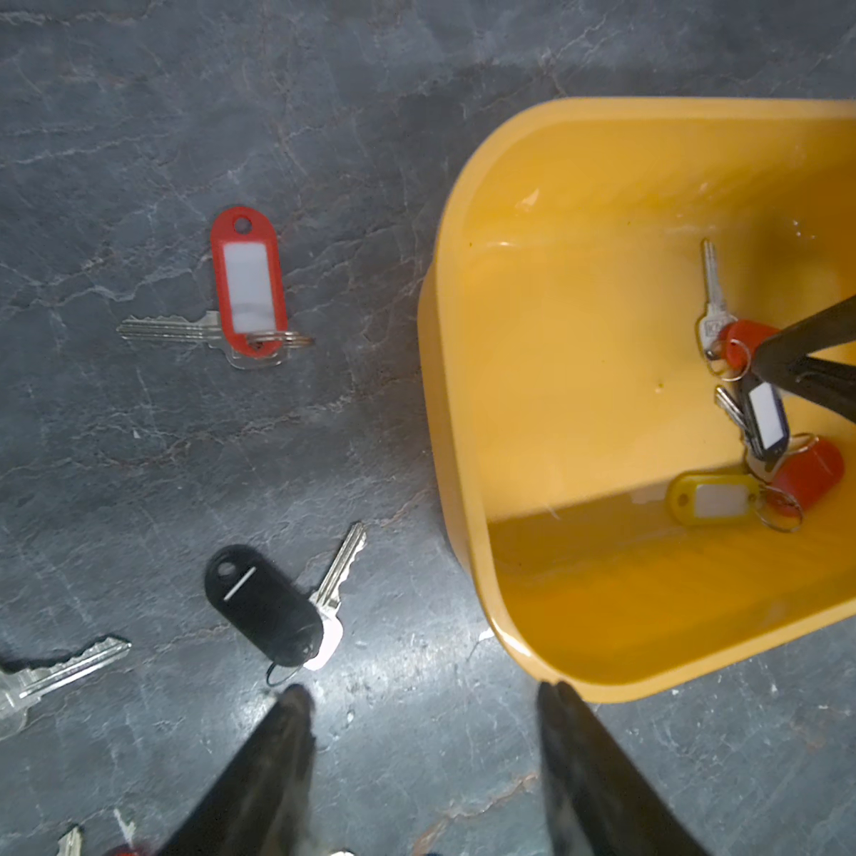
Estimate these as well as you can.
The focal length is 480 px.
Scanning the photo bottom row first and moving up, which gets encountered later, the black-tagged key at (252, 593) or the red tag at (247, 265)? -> the red tag
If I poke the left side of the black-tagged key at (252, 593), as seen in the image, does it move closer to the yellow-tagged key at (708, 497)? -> yes
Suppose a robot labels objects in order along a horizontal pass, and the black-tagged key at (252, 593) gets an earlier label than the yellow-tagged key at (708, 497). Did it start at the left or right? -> left
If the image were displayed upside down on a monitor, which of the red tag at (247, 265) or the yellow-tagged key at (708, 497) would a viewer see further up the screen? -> the yellow-tagged key
